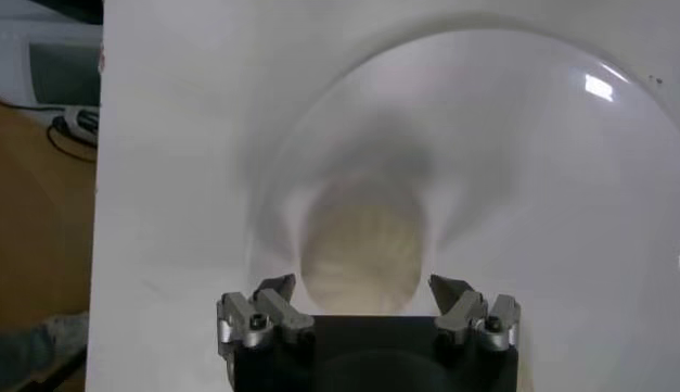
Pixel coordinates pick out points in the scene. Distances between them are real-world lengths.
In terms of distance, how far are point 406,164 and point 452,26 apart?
0.339 feet

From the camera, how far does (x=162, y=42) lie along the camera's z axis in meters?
0.252

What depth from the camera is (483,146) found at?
0.797ft

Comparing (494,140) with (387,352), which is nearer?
(387,352)

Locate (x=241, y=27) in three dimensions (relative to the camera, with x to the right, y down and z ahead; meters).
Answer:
(-0.069, -0.118, 0.250)

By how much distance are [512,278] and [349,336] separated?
0.157m

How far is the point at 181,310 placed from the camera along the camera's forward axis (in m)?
0.260

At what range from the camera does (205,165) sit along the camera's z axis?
25.5cm

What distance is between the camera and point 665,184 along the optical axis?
0.237 m

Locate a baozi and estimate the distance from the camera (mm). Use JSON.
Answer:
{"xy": [361, 252], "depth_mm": 250}

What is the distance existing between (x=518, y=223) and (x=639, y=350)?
12.8cm

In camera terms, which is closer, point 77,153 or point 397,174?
point 397,174

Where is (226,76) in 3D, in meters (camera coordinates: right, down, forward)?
(-0.080, -0.084, 0.252)

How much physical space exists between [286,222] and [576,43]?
0.240m

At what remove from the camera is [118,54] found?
253 millimetres

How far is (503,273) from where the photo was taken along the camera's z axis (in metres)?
0.252

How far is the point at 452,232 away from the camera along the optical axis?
9.85 inches

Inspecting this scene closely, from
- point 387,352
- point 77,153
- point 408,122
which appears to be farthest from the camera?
point 77,153
